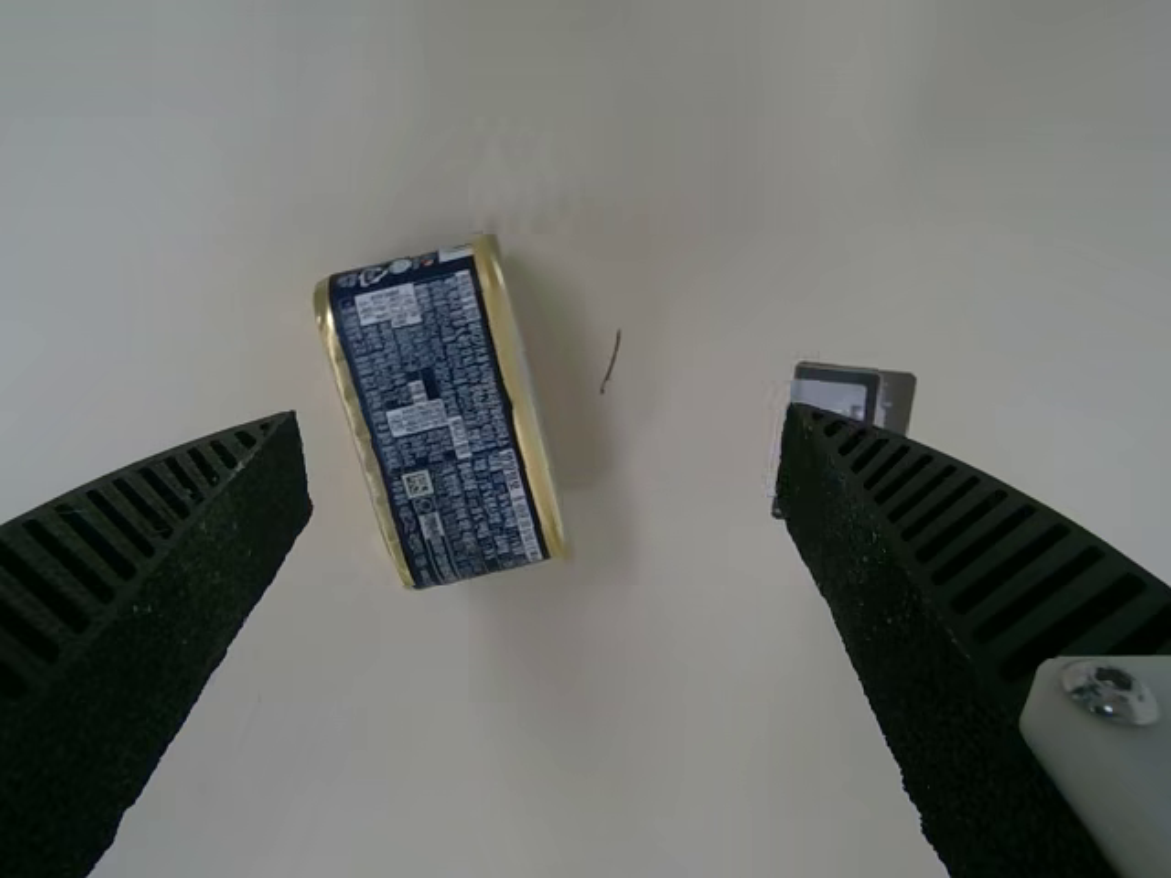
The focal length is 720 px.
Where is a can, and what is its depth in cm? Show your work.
Position in the image: (443, 430)
Opposite edges: (399, 259), (483, 575)
Size in pixels = sqrt((483 - 399)**2 + (575 - 259)**2) = 327 px
Actual size ~ 9.1 cm
Depth = focal length * actual size / size in pixels = 720 * 9.1 / 327 = 20.0 cm
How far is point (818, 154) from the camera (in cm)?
25.1
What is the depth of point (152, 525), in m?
0.091
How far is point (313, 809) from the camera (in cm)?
26.4
